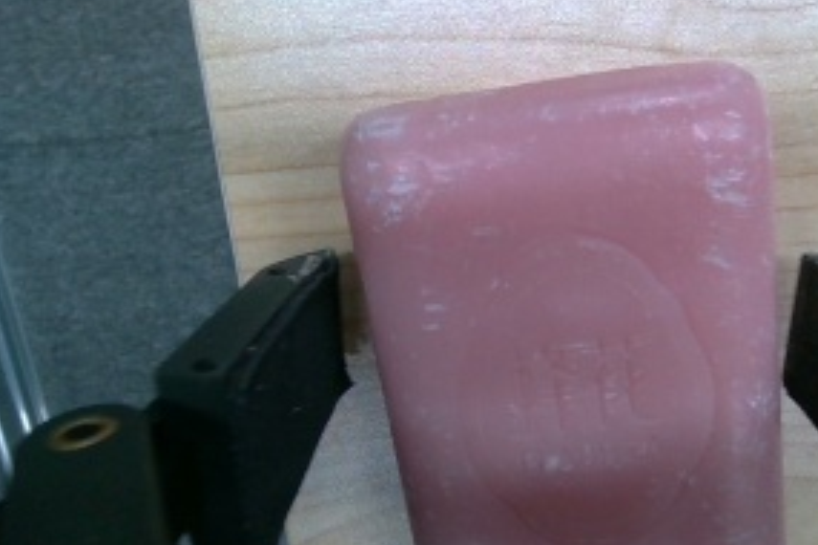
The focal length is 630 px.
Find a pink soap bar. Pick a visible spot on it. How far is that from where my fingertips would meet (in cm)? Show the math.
Where the fingertips would meet: at (558, 292), depth ≈ 11.2 cm
Pink soap bar: at (558, 202), depth ≈ 7.3 cm
Forward = object depth − fingertip depth = 7.3 − 11.2 = -3.9 cm
Right of the fingertips ≈ -0.3 cm
Down from the fingertips ≈ -1.1 cm
Total distance = √(forward² + right² + down²) = √((-3.9)² + (-0.3)² + (-1.1)²) = 4.1 cm
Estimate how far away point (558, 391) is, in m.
0.078
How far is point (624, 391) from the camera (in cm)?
7.8
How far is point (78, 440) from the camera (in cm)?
6.5
